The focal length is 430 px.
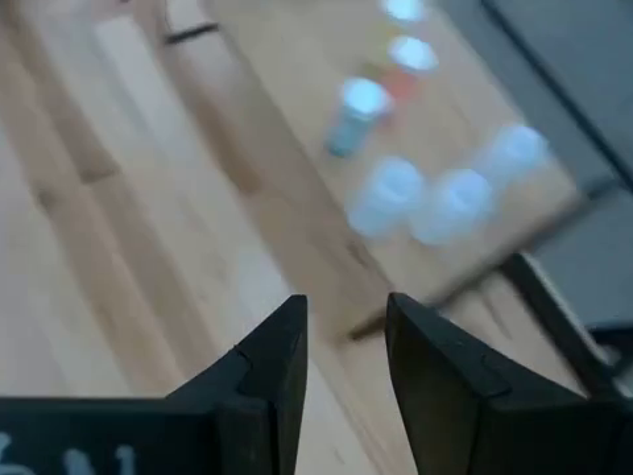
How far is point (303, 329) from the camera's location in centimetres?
8.7

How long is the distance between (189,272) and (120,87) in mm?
228

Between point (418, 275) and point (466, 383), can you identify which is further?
point (418, 275)

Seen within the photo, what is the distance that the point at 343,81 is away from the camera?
35.5 cm

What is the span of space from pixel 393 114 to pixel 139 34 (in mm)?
339

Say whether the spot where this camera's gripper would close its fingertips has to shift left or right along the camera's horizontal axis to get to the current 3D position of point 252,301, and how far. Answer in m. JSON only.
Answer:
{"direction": "left", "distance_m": 0.073}

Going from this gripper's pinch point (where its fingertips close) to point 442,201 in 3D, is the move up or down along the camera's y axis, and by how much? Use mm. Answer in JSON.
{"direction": "up", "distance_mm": 43}

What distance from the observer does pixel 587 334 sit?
48.7 cm

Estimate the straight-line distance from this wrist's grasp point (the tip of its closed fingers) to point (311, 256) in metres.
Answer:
0.349

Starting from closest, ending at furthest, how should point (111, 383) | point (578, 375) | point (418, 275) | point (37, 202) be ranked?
1. point (418, 275)
2. point (111, 383)
3. point (37, 202)
4. point (578, 375)

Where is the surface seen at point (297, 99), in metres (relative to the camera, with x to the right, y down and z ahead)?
(-0.015, -0.109, 0.340)

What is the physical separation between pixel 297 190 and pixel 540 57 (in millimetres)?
1788

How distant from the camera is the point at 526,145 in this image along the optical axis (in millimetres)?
293

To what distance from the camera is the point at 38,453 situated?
36mm

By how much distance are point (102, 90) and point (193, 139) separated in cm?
11.5

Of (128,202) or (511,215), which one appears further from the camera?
(128,202)

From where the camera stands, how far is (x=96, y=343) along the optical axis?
15.18 inches

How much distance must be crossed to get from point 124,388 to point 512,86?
1811 mm

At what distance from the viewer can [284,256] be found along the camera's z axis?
452 millimetres

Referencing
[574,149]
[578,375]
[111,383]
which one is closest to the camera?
[111,383]

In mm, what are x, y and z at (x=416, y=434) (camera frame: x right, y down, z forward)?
(20, 39, 84)

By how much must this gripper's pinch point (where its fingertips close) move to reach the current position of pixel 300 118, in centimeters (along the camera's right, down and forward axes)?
(-2.1, -11.2, 22.6)

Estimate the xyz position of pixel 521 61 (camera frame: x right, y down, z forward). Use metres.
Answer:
(0.848, -0.729, 1.784)

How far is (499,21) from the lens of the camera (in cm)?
183.2

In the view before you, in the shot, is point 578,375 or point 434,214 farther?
point 578,375

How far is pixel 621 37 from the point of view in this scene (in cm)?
195.1

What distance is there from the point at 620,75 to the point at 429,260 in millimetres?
2109
